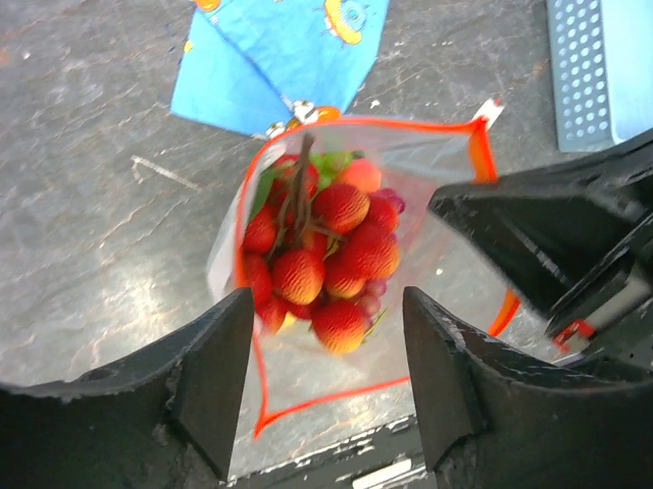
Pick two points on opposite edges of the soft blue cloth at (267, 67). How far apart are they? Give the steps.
Real size ≈ 19.0 cm
Edges: (181, 67), (370, 67)
Size in the image = 370 − 181 = 189 px
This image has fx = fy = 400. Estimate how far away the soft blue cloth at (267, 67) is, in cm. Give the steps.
Depth = focal length × real size / size in the image = 400 × 19.0 / 189 = 40.2 cm
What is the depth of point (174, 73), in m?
0.38
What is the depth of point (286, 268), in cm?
26.7
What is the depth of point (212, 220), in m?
0.39
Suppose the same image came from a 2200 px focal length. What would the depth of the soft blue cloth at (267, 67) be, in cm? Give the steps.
Depth = focal length × real size / size in the image = 2200 × 19.0 / 189 = 221.2 cm
